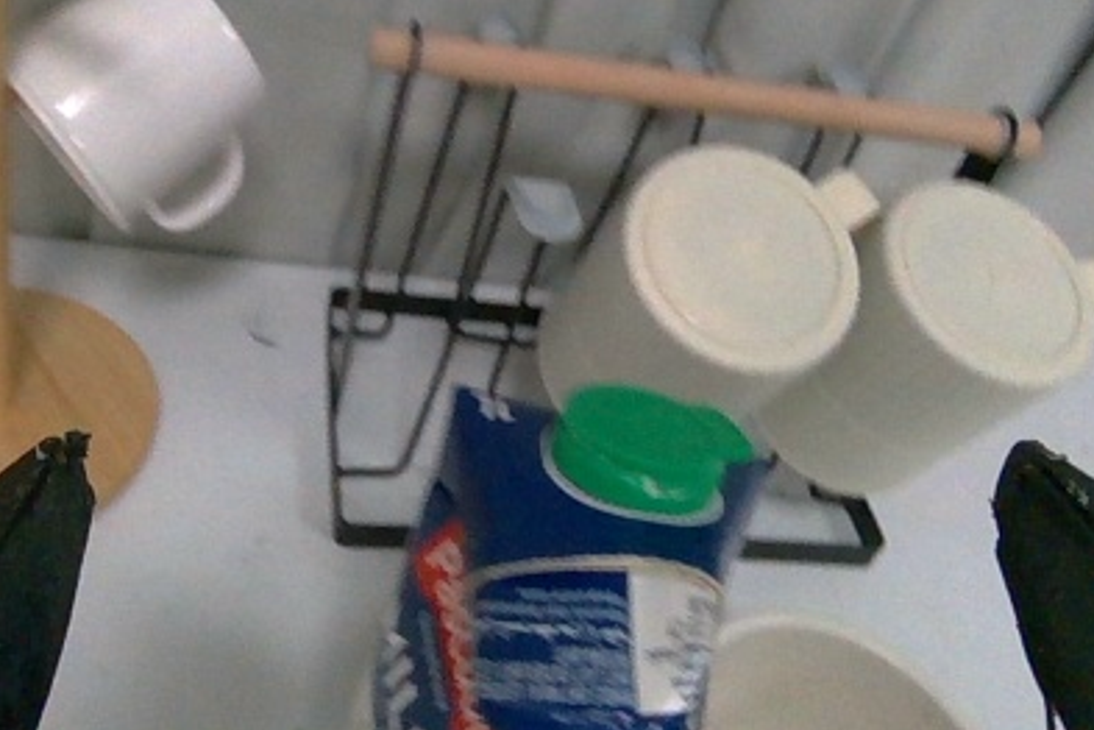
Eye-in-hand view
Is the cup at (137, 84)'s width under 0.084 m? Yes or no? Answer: Yes
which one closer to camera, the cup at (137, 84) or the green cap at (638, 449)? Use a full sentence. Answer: Comparing how far the cup at (137, 84) and the green cap at (638, 449) are from the camera, the nearer is the green cap.
